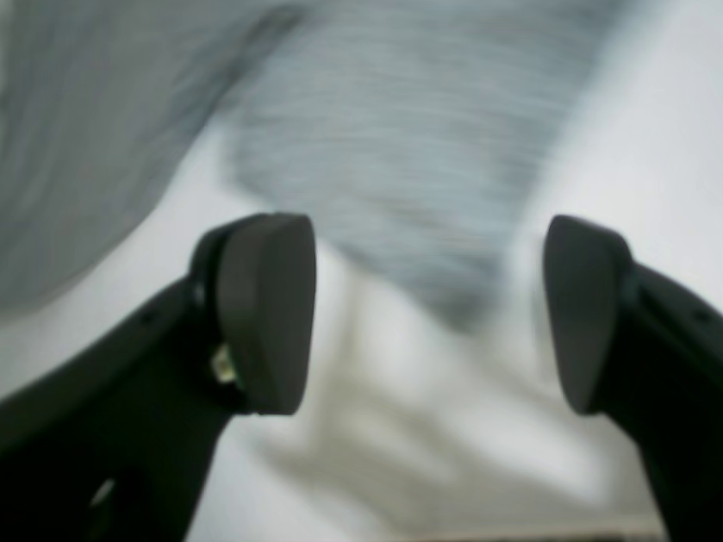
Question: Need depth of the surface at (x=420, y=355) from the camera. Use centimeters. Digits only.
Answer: 18.9

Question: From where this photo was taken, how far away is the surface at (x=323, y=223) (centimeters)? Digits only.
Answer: 23.4

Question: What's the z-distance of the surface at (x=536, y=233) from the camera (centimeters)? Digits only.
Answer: 16.5

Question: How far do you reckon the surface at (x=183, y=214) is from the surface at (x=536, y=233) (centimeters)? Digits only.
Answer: 22.9

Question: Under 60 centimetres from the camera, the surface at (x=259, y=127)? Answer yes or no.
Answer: Yes.

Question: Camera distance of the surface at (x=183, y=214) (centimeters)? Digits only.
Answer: 31.3

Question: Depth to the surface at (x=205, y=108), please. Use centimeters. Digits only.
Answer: 31.8

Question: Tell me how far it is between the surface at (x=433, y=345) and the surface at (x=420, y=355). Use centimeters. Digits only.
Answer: 0.7

